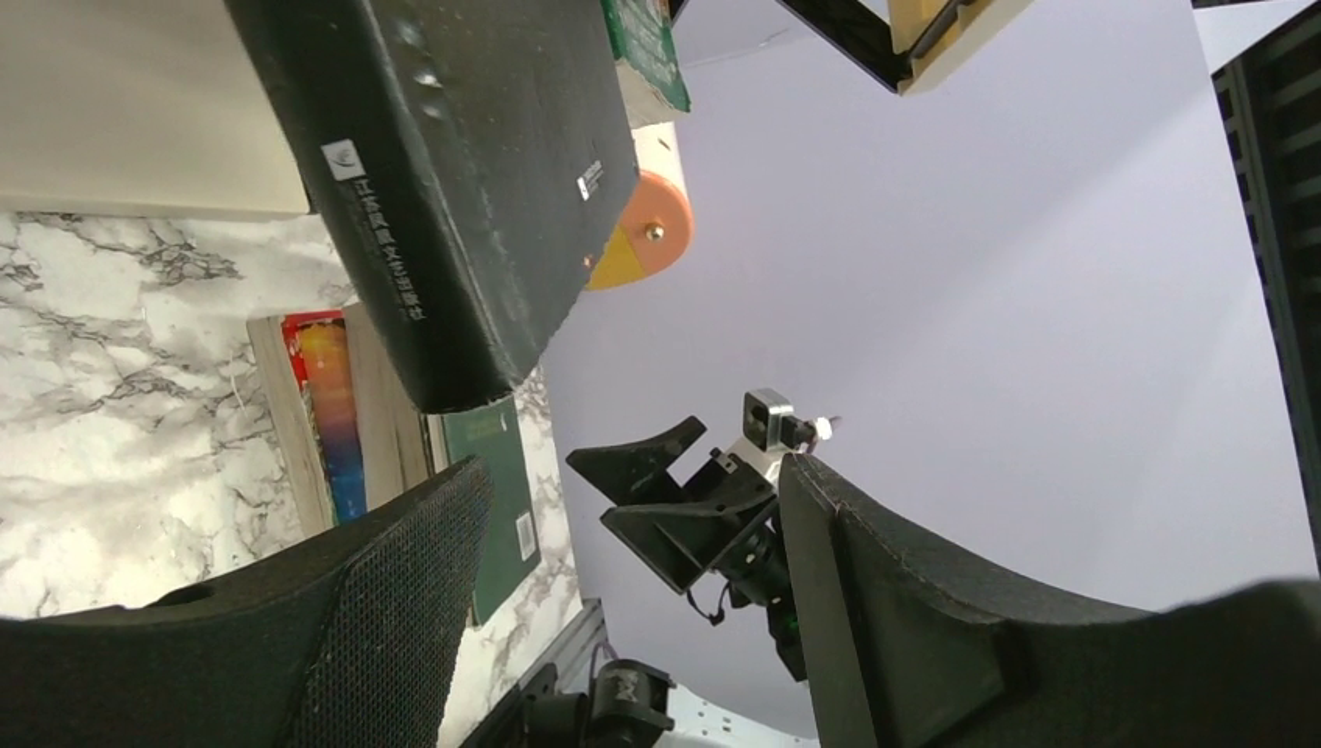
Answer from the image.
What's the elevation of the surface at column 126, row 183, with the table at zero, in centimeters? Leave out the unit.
2.8

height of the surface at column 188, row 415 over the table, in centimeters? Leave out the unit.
0.0

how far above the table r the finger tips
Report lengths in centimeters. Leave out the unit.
27.5

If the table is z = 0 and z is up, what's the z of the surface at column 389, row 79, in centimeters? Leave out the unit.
27.1

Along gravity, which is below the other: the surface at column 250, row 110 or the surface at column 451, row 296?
surface at column 250, row 110

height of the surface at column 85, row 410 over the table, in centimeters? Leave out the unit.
0.0

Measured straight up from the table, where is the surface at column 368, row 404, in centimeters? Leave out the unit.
5.3

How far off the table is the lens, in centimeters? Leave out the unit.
30.7

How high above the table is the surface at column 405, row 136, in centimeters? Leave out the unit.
27.0

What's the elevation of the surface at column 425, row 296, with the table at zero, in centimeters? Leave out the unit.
26.6

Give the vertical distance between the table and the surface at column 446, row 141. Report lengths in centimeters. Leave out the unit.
27.3

